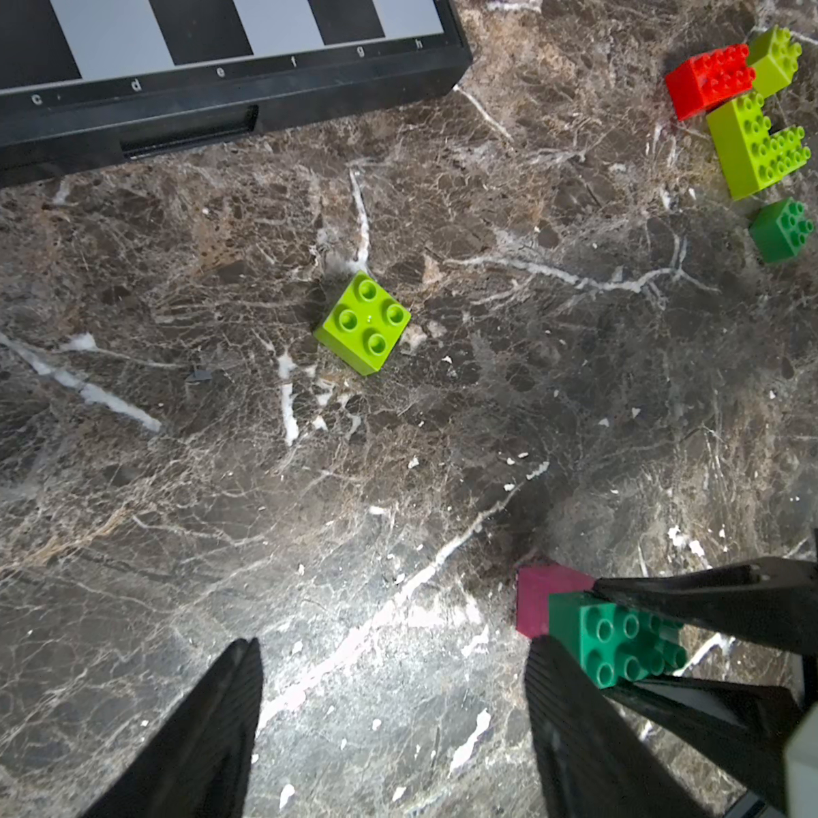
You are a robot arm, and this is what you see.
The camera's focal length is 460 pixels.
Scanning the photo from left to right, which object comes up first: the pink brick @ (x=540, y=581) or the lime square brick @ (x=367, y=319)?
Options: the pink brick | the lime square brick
the lime square brick
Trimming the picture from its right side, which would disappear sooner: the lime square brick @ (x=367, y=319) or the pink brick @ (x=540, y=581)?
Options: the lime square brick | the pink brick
the pink brick
